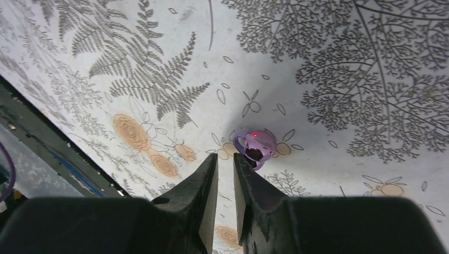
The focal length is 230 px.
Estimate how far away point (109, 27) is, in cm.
14.1
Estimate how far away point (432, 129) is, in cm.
9.6
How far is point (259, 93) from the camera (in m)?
0.12
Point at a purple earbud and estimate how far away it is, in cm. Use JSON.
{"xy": [258, 151], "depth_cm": 13.4}
